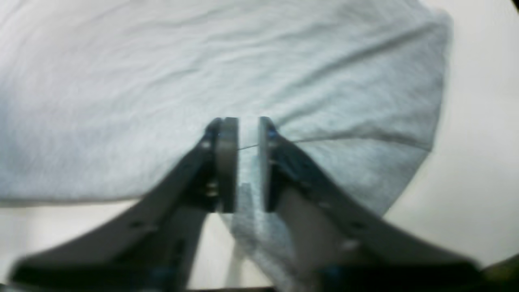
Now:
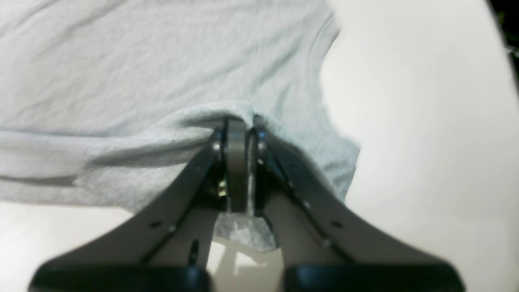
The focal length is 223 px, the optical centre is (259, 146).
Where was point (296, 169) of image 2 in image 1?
on the gripper
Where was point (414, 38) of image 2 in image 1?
out of view
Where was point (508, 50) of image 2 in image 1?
out of view
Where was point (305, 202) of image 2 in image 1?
on the gripper
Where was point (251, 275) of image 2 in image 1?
hidden
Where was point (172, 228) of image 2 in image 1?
on the gripper
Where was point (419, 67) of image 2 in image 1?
out of view
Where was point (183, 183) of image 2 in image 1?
on the gripper
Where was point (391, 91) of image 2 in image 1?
out of view
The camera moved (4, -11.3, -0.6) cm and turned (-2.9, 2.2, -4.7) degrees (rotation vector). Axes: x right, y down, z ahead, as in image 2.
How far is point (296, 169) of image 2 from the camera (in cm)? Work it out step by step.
Same point in image 1: it moves with the camera, so can't triangulate
Estimated depth ≈ 8.2 cm
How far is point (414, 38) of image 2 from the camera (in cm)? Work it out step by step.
Same point in image 1: out of view, so can't triangulate
Estimated depth ≈ 27.7 cm
